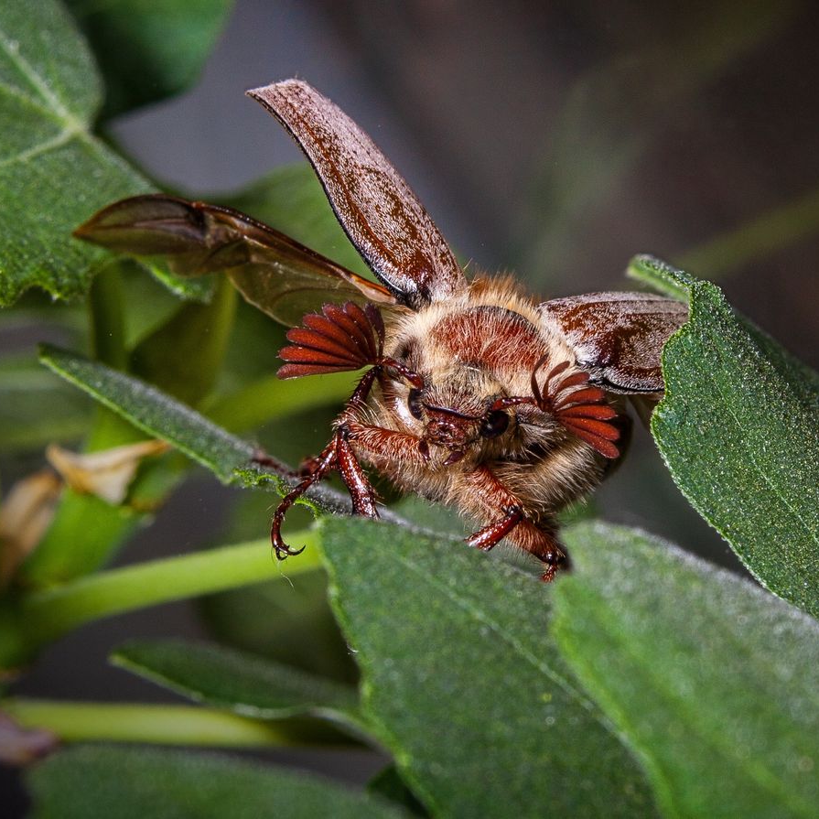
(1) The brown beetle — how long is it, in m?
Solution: 0.034
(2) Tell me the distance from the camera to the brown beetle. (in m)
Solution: 0.091
